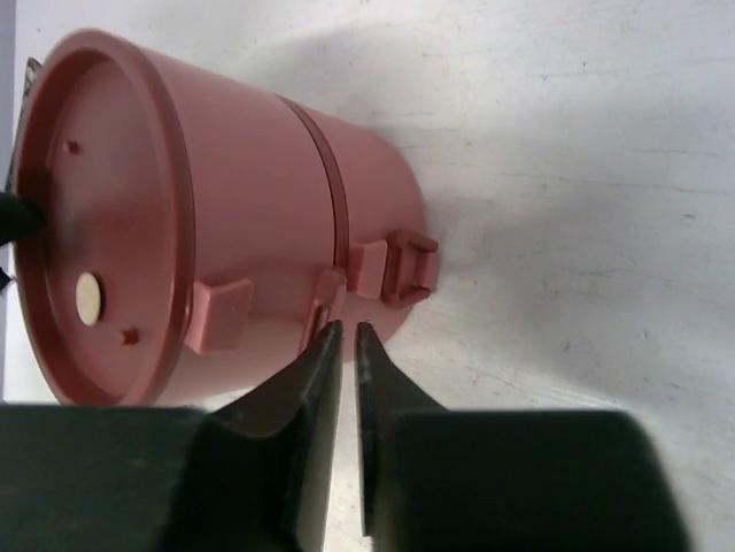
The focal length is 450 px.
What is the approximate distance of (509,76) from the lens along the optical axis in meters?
0.21

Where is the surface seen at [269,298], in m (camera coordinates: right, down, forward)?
(-0.033, 0.005, 0.151)

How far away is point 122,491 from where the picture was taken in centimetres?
3.1

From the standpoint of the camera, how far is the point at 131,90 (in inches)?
5.95

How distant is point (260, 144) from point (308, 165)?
0.84 inches

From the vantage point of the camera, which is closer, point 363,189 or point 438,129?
point 363,189

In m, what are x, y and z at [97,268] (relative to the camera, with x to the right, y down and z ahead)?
(-0.109, -0.006, 0.179)

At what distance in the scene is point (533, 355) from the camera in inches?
8.00

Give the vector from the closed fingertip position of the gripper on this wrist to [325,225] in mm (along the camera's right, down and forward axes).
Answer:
(-9, -38, 19)

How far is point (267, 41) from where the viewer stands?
30.7cm

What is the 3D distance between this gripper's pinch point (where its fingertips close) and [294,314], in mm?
26

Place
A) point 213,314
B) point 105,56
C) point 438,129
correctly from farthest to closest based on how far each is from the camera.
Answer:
1. point 438,129
2. point 105,56
3. point 213,314

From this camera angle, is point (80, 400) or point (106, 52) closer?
point (106, 52)

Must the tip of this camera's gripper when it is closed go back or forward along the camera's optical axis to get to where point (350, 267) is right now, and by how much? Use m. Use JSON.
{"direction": "forward", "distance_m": 0.031}

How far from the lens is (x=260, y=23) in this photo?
0.31 meters

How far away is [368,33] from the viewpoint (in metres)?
0.26

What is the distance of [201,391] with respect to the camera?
159 mm

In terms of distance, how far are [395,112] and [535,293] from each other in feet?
0.40

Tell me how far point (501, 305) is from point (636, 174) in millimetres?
78

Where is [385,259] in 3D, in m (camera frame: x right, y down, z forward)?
(0.007, -0.010, 0.193)

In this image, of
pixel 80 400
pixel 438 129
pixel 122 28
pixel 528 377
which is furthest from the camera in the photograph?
pixel 122 28

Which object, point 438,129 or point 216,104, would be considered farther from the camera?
point 438,129

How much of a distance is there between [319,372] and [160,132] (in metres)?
0.08

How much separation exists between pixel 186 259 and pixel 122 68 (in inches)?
2.61

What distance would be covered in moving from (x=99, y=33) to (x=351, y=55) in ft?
0.49

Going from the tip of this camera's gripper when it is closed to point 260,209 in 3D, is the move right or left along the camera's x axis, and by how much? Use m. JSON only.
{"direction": "left", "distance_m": 0.028}

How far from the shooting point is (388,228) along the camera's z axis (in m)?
0.20
